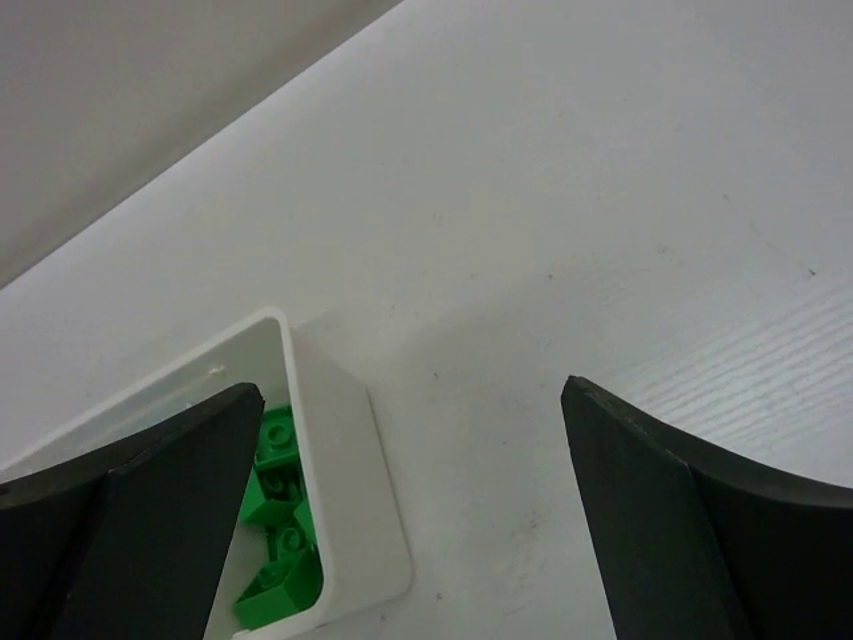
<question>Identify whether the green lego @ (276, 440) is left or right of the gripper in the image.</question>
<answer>Left.</answer>
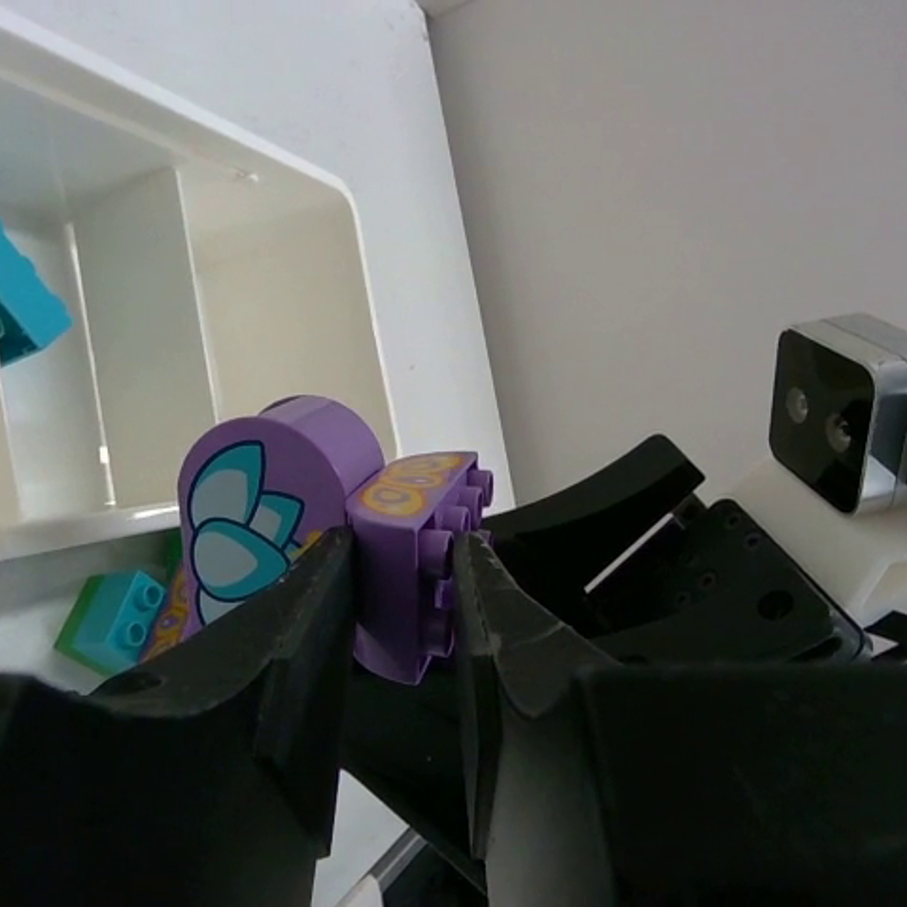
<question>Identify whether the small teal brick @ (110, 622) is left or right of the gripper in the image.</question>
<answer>Left.</answer>
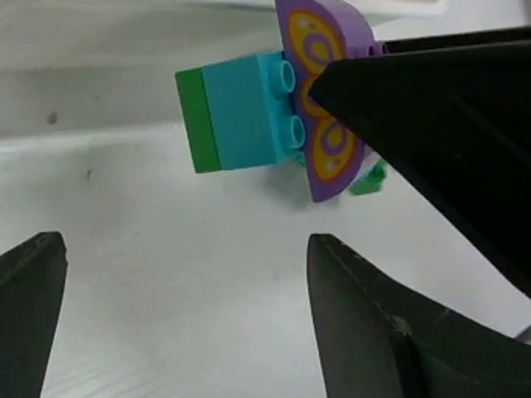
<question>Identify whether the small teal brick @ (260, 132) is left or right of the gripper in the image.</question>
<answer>Right.</answer>
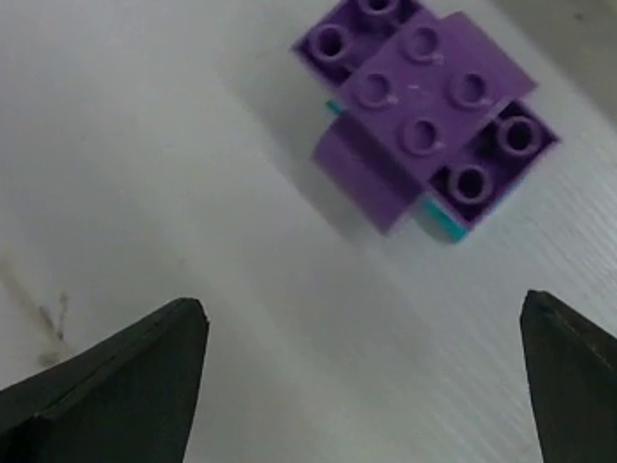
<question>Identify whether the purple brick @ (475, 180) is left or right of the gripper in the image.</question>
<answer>Right.</answer>
